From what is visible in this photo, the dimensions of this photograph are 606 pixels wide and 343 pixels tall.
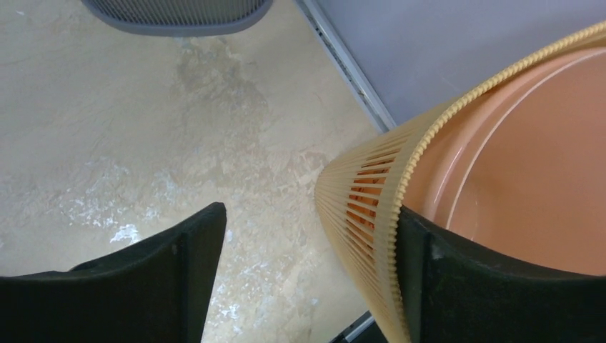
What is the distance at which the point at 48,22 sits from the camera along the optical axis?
0.36 metres

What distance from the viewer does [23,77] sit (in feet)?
1.16

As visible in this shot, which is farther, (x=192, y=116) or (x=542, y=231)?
(x=192, y=116)

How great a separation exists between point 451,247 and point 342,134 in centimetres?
35.1

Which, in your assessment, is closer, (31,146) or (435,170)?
(435,170)

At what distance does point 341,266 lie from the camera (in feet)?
1.42

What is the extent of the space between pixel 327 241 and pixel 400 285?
0.30 meters

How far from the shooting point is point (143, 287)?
77 mm

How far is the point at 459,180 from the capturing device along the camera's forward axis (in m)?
0.14

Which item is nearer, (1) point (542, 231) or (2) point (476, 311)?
(2) point (476, 311)

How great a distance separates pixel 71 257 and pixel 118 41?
10.56 inches

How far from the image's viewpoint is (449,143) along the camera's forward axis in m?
0.14

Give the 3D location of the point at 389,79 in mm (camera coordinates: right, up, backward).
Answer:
(103, 124, -396)

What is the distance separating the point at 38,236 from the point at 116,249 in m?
0.09

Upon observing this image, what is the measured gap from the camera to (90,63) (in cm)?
36.7

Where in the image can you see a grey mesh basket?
(179, 14)

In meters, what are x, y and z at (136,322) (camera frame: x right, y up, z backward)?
(-0.041, -0.035, -0.073)

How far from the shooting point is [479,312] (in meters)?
0.07
